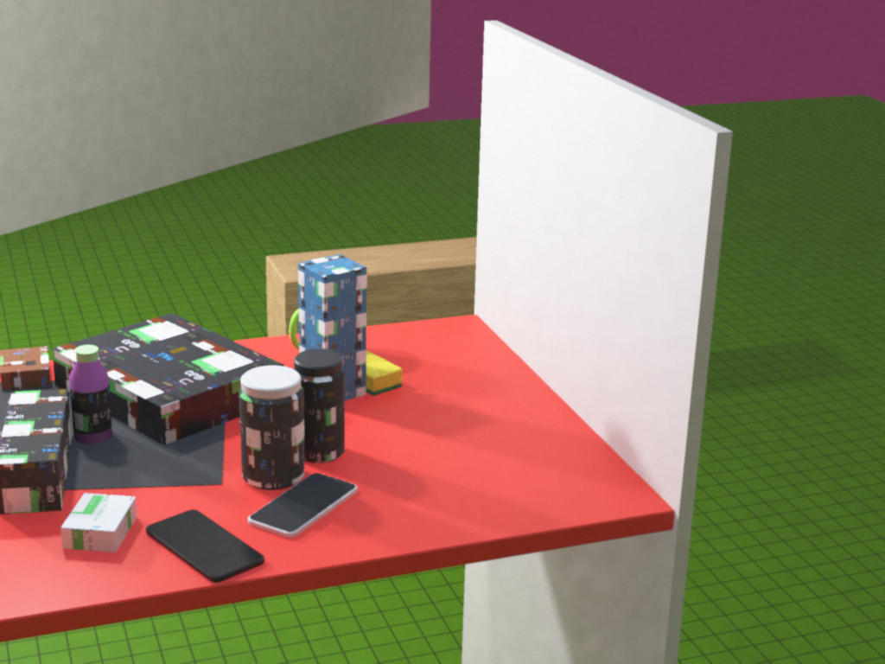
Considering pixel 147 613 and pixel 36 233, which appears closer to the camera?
pixel 147 613

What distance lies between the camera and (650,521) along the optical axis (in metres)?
1.79

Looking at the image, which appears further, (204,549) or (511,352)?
(511,352)

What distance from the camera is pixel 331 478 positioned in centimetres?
183.3

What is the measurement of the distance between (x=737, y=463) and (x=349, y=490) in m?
1.99

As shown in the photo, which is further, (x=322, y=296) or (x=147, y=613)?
(x=322, y=296)

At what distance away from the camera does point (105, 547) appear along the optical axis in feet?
5.47

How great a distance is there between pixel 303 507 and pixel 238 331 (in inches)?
102.39

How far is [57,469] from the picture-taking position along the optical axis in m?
1.73

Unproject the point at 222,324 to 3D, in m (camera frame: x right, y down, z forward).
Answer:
(-0.675, -0.023, 4.363)

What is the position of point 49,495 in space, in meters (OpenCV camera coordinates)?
(-0.481, 0.201, 1.742)

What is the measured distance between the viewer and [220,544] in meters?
1.68

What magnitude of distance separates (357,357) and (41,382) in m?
0.47

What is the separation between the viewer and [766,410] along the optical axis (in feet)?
12.76

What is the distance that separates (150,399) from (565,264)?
0.61 metres

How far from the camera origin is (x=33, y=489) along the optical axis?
1.74 metres

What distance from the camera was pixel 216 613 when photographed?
2911 mm
